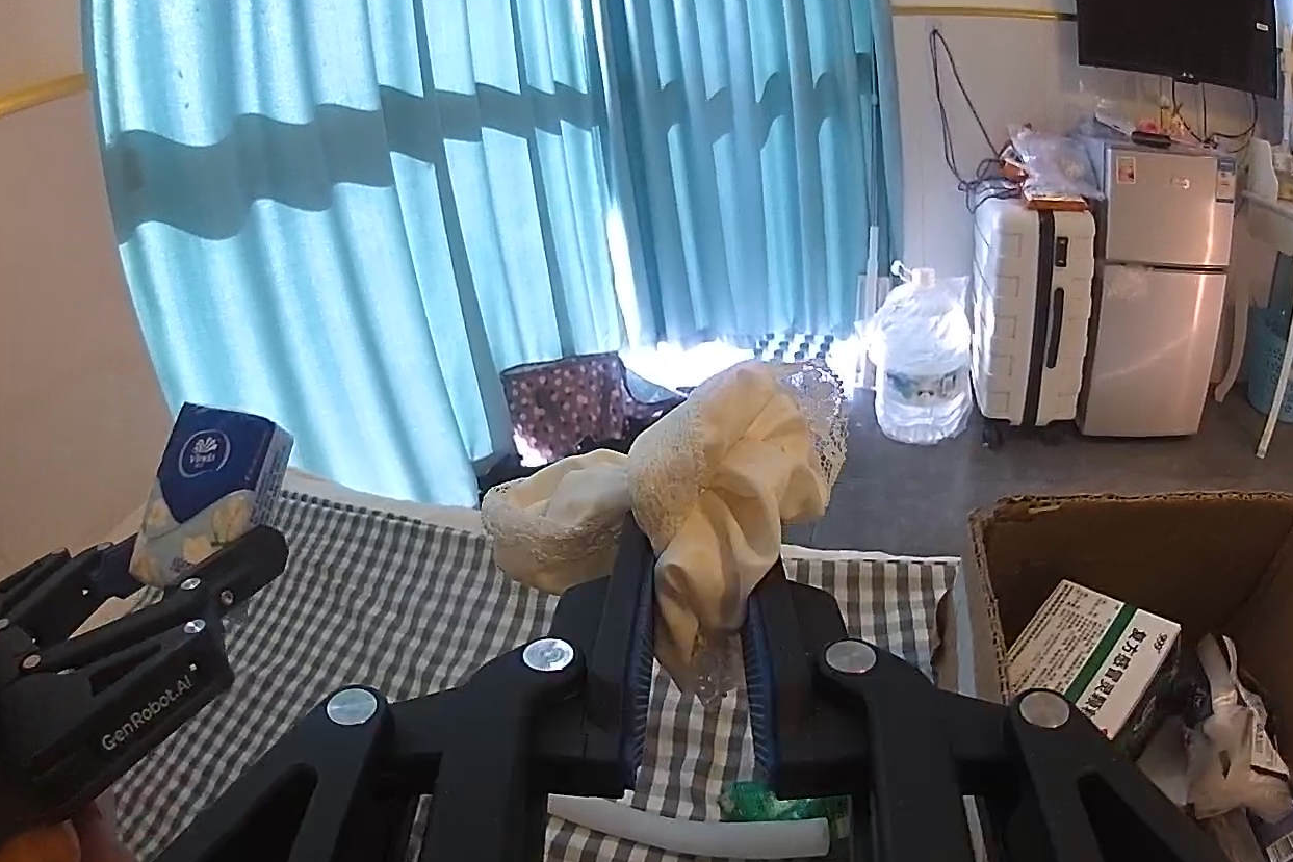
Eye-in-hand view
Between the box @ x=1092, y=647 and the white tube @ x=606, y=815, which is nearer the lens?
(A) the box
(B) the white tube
(A)
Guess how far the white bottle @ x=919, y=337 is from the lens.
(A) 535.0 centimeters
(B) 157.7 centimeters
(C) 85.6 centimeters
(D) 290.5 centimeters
(B)
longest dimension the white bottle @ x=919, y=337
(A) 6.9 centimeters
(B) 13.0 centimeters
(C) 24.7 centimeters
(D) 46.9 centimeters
(D)
